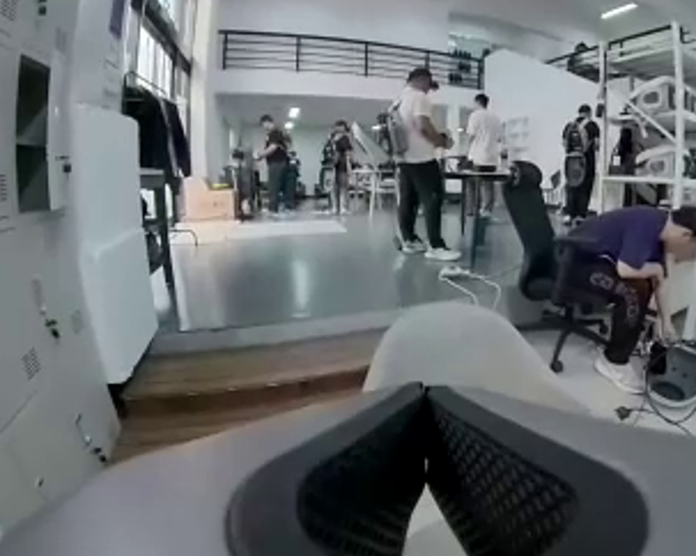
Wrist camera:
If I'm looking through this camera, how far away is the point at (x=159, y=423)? about 51.2 inches
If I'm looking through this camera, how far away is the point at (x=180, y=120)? about 106.9 inches
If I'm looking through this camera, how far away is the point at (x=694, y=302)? about 58.1 inches
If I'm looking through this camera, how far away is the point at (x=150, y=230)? about 85.7 inches
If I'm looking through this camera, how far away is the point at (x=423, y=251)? about 113.5 inches
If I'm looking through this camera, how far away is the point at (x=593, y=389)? about 55.0 inches
